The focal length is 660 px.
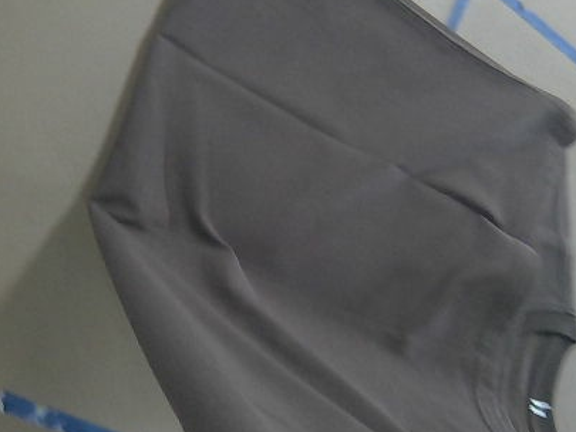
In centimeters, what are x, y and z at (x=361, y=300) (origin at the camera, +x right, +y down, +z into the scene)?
(4.9, 5.7, 43.9)

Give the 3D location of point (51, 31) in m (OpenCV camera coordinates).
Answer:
(-0.128, -0.100, 0.366)

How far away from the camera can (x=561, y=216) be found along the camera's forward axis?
0.519 m

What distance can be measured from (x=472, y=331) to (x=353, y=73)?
20.3 cm

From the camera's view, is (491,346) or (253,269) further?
(491,346)

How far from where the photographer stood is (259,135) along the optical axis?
41.4 centimetres

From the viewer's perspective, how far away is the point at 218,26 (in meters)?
0.406

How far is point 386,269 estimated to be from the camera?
44.8 centimetres

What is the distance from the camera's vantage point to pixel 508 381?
1.595 feet

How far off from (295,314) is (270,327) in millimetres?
27

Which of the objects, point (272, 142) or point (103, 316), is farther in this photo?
point (272, 142)

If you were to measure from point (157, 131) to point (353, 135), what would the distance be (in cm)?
13.1

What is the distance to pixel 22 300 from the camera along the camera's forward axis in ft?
1.152

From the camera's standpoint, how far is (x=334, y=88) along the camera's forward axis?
1.434 feet

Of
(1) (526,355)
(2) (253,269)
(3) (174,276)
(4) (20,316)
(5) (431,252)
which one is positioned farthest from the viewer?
(1) (526,355)

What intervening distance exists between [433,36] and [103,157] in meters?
0.246

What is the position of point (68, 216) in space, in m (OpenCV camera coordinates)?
(-0.120, 0.001, 0.364)

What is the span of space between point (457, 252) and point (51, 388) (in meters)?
0.285

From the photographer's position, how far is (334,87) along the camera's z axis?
0.437 metres

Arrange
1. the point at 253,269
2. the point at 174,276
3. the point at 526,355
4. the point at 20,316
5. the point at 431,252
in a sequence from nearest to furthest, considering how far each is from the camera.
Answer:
1. the point at 20,316
2. the point at 174,276
3. the point at 253,269
4. the point at 431,252
5. the point at 526,355

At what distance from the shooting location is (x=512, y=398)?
487 mm

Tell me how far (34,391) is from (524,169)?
374 mm

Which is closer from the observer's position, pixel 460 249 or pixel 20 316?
pixel 20 316
